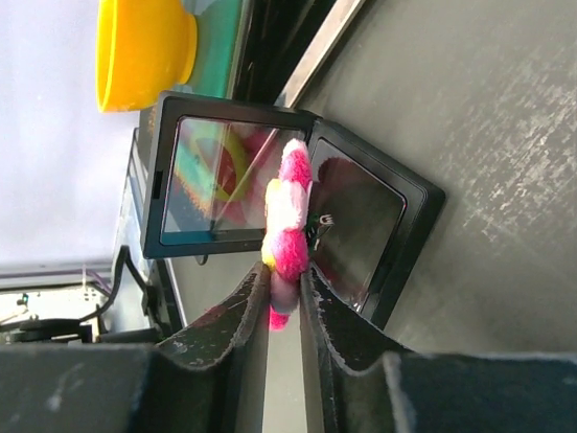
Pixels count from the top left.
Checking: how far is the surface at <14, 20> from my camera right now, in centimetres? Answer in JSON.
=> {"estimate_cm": 41.2}
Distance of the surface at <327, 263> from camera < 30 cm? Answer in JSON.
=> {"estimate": true}
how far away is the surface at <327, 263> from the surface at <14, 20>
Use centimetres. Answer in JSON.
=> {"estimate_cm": 43.8}
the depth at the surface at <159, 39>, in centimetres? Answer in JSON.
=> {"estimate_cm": 26.5}
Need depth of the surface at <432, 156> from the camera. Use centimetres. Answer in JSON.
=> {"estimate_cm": 13.3}
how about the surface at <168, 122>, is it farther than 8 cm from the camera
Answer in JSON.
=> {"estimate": true}
